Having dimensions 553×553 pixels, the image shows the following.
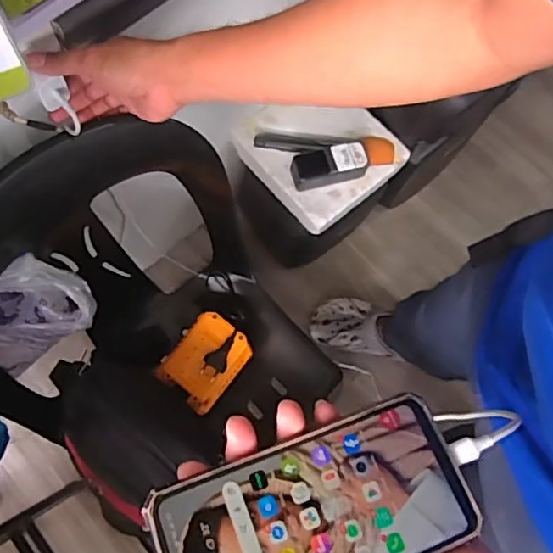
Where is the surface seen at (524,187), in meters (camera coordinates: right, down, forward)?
(0.594, -0.221, 1.465)

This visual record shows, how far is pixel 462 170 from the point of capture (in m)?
1.451

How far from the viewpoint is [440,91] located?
396mm

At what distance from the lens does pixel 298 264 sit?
1336mm

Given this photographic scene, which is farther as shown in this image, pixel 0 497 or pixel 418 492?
pixel 0 497

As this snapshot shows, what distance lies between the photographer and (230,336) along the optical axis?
0.816m

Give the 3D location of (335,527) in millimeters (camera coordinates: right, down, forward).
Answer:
(28, 127, 312)

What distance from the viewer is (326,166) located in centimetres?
101.4

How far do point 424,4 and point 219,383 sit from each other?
0.601 meters

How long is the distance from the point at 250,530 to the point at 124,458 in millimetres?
378

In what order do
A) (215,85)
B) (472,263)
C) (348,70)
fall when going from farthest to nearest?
(472,263) → (215,85) → (348,70)

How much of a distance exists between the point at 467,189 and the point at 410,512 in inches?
48.21

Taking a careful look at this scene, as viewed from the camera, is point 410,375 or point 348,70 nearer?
point 348,70

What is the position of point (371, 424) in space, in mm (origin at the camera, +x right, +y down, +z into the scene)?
(51, 81, 337)

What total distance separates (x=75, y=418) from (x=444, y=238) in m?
0.982

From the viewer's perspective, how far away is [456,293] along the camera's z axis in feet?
2.283

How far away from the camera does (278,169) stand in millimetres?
1057

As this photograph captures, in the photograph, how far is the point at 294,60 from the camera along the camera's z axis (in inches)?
16.26

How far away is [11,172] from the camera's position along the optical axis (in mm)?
565

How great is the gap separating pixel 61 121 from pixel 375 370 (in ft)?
3.037

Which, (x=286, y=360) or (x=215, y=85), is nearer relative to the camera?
(x=215, y=85)

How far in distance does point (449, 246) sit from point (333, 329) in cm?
35.2

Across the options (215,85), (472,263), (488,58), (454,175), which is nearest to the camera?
(488,58)
